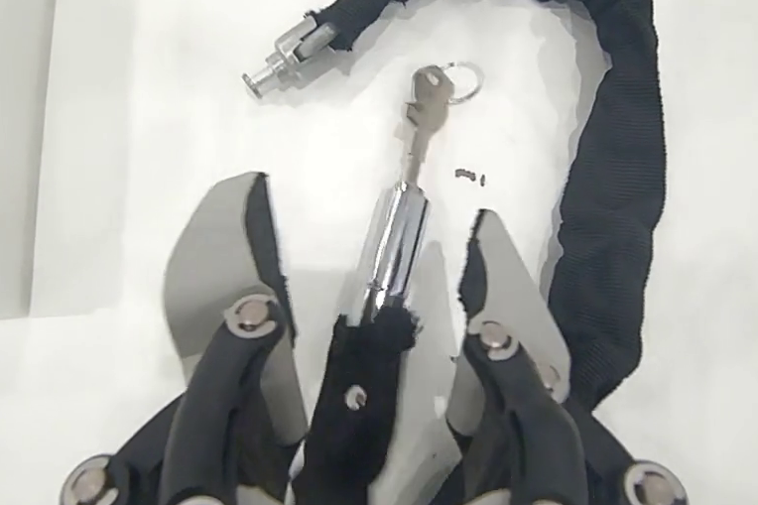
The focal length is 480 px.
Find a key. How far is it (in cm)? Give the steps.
Position in the image: (431, 86)
Opposite edges: (412, 185), (437, 66)
Apparent span = √((437 − 412)² + (185 − 66)²) = 122 px
Actual span ≈ 4.7 cm
Distance = focal length × actual span / apparent span = 480 × 4.7 / 122 = 18.5 cm
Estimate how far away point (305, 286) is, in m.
0.167
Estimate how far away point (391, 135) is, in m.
0.181
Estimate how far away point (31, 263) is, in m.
0.165
